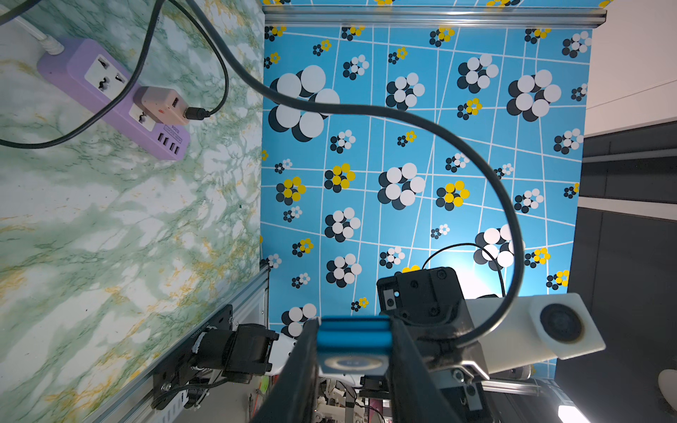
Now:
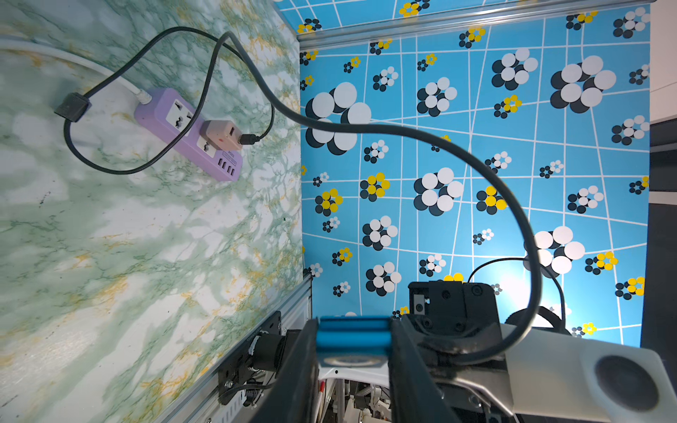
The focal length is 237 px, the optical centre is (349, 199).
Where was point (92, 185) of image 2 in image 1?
out of view
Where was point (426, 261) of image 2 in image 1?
[387, 254]
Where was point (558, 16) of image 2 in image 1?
[518, 28]
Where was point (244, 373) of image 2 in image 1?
[185, 373]
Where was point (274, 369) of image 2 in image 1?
[221, 366]
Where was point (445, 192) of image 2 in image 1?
[408, 187]
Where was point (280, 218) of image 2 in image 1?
[235, 205]
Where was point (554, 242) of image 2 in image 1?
[501, 238]
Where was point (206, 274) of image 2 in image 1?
[140, 266]
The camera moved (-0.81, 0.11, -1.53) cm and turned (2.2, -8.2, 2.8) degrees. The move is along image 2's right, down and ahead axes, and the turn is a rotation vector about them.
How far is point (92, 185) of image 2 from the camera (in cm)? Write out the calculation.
Same point in image 1: out of view, so can't triangulate
Depth by eye ≈ 24.8 cm
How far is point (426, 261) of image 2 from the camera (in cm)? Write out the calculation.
Same point in image 1: (387, 254)
Lens distortion: small
Corrected for the turn = (387, 254) rotated by (-2.2, 8.2, -2.8) degrees = (426, 263)
Disparity in y = 263 − 261 = 2 px, too small to triangulate
Depth by eye ≈ 76.4 cm
